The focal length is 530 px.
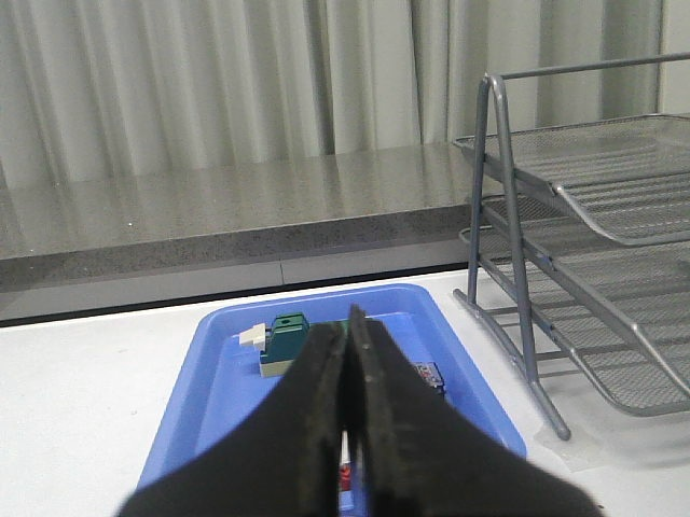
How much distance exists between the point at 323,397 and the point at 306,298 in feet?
1.81

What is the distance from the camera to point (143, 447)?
0.45 metres

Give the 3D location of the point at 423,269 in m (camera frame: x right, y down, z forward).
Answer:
(0.110, 0.050, 0.755)

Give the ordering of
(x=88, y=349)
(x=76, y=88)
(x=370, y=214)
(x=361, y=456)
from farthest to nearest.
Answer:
(x=76, y=88)
(x=370, y=214)
(x=88, y=349)
(x=361, y=456)

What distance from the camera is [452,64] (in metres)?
1.29

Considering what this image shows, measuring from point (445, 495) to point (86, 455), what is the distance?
47.8 cm

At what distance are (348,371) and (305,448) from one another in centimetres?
3.8

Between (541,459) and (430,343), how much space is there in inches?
6.56

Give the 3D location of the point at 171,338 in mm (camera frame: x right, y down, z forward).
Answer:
(-209, 125, 638)

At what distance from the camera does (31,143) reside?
1249 millimetres

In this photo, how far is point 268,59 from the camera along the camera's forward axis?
49.47 inches

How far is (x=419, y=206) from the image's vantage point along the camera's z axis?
0.74 metres

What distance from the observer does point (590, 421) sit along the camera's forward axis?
42.5 cm

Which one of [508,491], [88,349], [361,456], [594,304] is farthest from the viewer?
[88,349]

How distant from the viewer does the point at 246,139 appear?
1.30 meters

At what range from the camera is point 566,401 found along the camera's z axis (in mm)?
452

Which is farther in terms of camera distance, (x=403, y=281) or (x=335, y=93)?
(x=335, y=93)

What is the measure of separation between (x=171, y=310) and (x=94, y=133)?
2.447 feet

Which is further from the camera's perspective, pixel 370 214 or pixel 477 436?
pixel 370 214

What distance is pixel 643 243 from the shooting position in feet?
1.14

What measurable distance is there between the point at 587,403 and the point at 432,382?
0.428ft

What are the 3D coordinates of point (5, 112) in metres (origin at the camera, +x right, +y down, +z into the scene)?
(-0.768, -0.276, 1.204)

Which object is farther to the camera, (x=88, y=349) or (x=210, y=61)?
(x=210, y=61)
